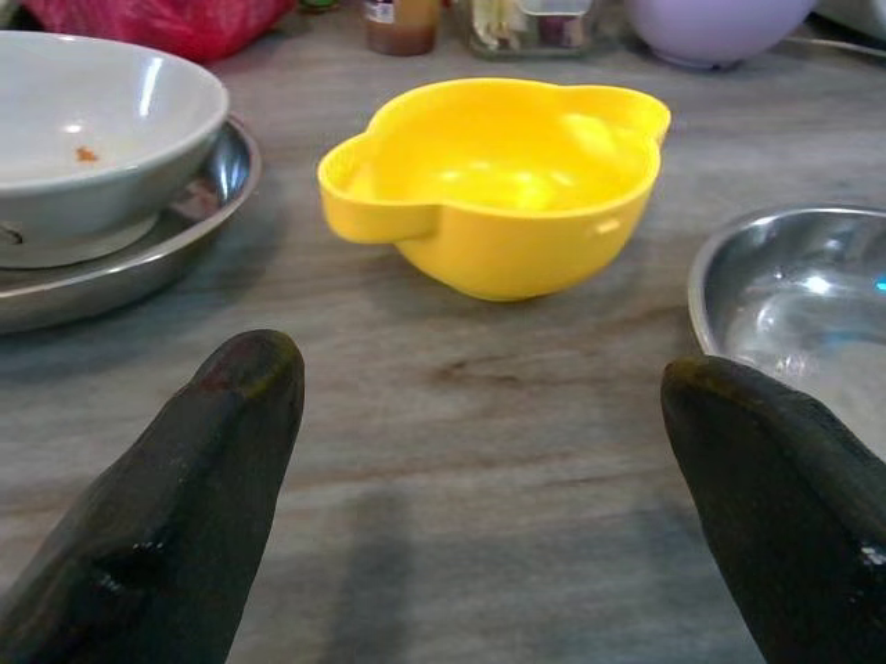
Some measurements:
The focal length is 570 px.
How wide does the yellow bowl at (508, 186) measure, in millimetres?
108 millimetres
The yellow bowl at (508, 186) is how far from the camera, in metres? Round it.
0.25 metres
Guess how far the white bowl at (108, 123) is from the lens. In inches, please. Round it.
10 inches
